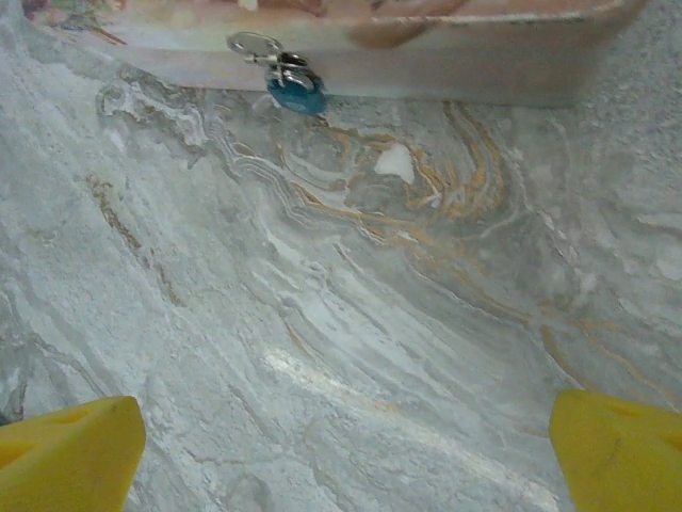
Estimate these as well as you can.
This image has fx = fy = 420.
Compute the depth of point column 572, row 229 in camera coordinates. Answer in mm.
=> 184mm
Point to the padlock, then give the depth in mm.
=> column 295, row 93, 185mm
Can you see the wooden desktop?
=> no
Find a pink box. Give the pixel, then the depth in mm.
=> column 448, row 59, 144mm
